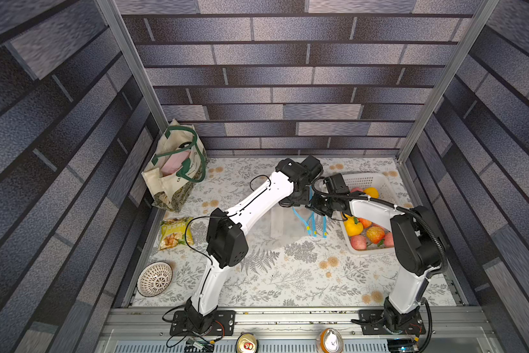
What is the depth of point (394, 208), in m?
0.56
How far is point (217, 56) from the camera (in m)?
0.88
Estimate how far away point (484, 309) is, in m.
0.78
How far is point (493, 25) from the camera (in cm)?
73.7
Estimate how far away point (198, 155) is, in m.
1.05
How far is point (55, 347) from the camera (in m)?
0.58
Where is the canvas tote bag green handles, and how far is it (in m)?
(179, 164), 0.921 m
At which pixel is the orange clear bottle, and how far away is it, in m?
(330, 343), 0.625 m
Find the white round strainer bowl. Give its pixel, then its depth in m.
(154, 278), 0.831 m
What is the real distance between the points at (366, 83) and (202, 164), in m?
0.80
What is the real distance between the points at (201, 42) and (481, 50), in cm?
96.2
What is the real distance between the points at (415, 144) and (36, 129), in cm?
139.5
